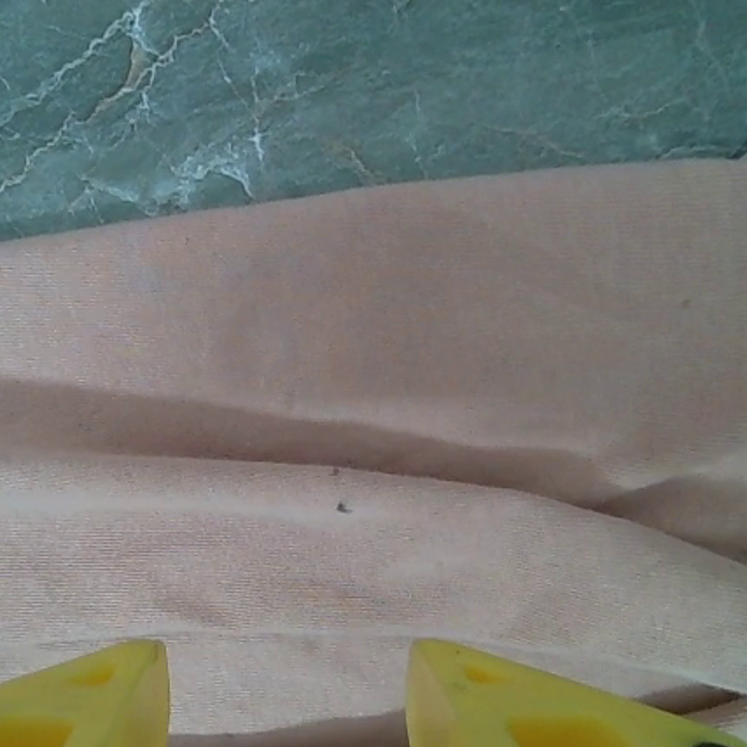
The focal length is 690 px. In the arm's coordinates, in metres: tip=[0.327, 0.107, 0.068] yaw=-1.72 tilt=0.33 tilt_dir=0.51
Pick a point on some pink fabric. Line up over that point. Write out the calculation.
Pink fabric: at (516, 415)
Where the gripper would land: (337, 536)
Error right in the image ≈ 0.034 m
Error up in the image ≈ 0.026 m
Image right, in the arm's axes = (cos(yaw), sin(yaw)) = (cos(-1.72), sin(-1.72)) = (-0.149, -0.989)
Image up, in the arm's axes = (-sin(yaw), cos(yaw)) = (0.989, -0.149)
Move = error right × image right + error up × image up = 0.034 × (-0.149, -0.989) + 0.026 × (0.989, -0.149) = (0.021, -0.038) m
Goal = tip + move = (0.327, 0.107) + (0.021, -0.038) = (0.348, 0.069) m
Distance to move = √(0.021² + (-0.038)²) = 0.043 m
Lined up before the move (within 0.02 m)? 0.043 ≥ 0.02, so no
